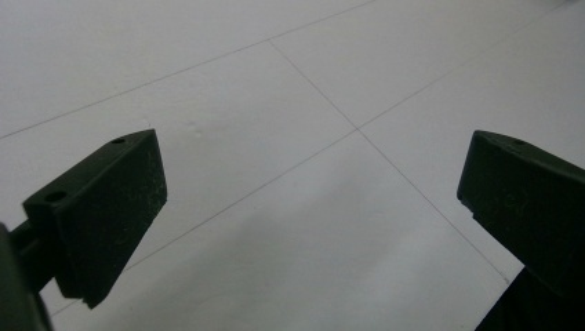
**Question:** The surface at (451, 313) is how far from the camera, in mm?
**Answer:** Seen from the camera, the surface at (451, 313) lies at a depth of 134 mm.

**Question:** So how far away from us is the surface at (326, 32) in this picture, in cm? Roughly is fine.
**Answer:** The range from the camera to the surface at (326, 32) is 22 cm.

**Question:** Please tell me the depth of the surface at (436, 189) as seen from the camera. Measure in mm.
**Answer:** Relative to the camera, the surface at (436, 189) sits at a depth of 166 mm.

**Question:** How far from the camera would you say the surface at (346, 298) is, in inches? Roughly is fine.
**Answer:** The z-distance from the camera to the surface at (346, 298) is 5 in.

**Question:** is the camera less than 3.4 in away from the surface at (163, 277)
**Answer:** nope

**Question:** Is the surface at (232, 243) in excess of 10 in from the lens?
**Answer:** nope

